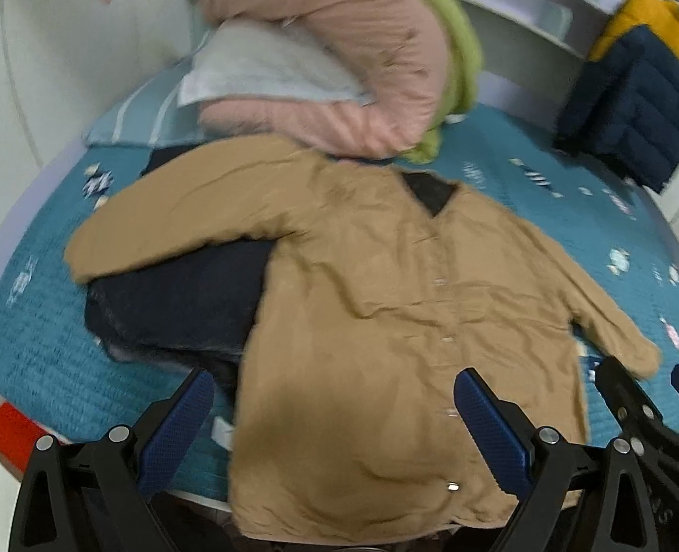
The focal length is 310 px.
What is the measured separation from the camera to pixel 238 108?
0.472 metres

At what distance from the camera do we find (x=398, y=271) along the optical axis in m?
0.400

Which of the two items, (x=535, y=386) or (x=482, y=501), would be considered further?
(x=535, y=386)

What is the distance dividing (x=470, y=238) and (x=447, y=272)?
9.5 cm

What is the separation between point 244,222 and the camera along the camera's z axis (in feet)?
0.951

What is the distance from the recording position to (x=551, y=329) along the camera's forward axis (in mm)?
371

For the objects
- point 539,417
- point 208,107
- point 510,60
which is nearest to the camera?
point 539,417

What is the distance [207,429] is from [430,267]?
1.161ft

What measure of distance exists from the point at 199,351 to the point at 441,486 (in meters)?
0.277

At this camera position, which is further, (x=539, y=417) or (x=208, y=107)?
(x=208, y=107)

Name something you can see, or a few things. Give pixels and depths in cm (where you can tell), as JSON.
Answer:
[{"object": "teal bedspread", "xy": [37, 353]}, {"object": "tan collarless jacket", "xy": [374, 303], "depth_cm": 34.6}, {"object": "dark navy garment", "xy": [176, 308], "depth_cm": 26.7}]

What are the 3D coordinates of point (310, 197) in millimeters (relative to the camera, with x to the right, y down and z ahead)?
(-34, -92, 345)

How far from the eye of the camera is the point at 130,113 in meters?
0.485

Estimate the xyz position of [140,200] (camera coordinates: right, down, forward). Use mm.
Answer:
(-252, -98, 316)

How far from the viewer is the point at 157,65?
2.075ft

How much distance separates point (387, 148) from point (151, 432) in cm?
54.9

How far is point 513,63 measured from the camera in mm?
766

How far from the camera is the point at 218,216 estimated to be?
29.4 centimetres
